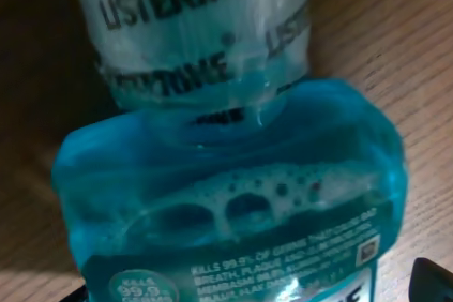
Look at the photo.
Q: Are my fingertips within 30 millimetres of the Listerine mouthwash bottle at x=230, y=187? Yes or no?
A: No
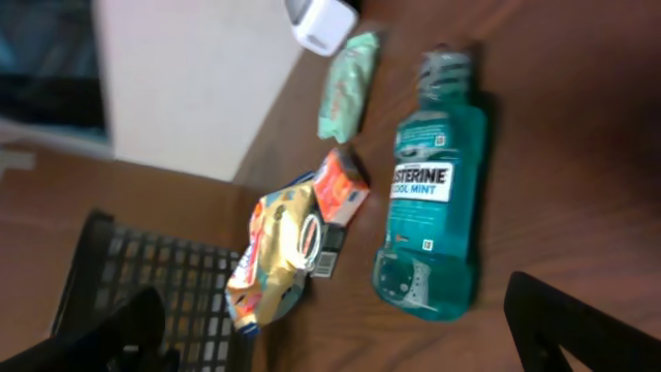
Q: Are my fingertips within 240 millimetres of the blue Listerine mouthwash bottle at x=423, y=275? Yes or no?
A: Yes
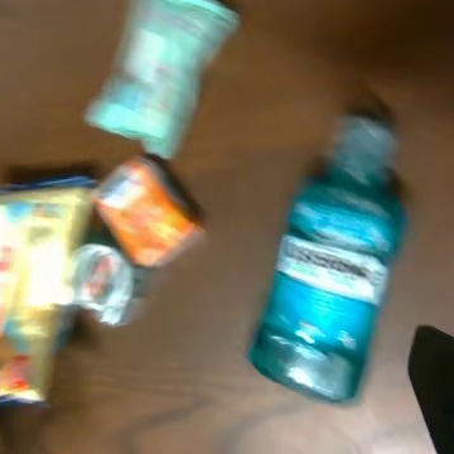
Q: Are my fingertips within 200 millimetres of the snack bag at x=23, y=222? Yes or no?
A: No
